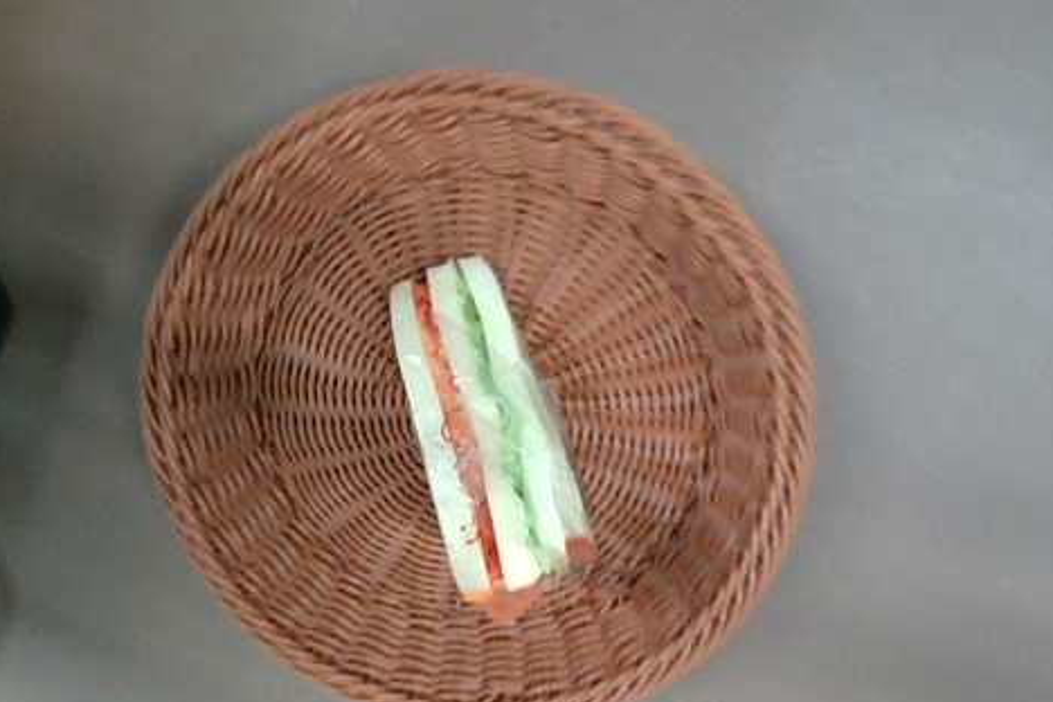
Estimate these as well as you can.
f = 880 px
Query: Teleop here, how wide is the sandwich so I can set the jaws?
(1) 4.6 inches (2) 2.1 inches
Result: 2
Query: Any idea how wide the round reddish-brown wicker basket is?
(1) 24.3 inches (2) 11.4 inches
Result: 2
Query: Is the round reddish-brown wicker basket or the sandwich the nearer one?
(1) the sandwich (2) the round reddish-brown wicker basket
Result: 1
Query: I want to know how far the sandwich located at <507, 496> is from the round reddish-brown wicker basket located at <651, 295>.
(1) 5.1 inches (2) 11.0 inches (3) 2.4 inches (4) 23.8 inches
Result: 1
